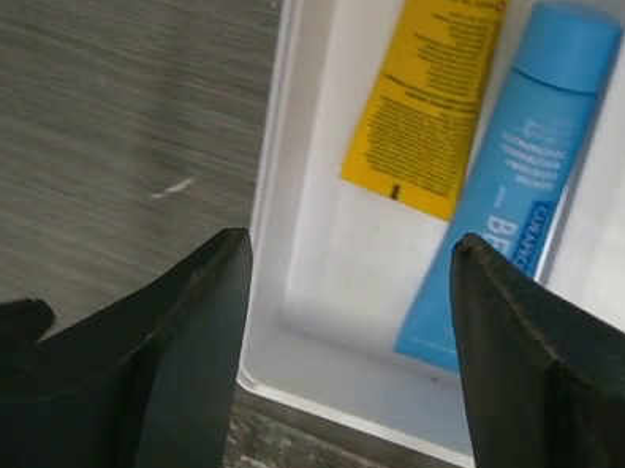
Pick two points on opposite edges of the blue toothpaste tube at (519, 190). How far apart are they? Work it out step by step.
True size ≈ 3.1 cm
Edges: (471, 171), (556, 205)
Size in pixels = √((556 - 471)² + (205 - 171)²) = 92 px
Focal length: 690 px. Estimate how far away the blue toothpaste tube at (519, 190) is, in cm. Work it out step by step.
Depth = focal length × true size / size in pixels = 690 × 3.1 / 92 = 23.2 cm
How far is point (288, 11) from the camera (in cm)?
26.1
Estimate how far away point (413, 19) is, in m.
0.23
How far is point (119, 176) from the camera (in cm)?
30.8
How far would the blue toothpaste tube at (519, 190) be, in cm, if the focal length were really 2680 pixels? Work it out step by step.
Depth = focal length × true size / size in pixels = 2680 × 3.1 / 92 = 90.3 cm
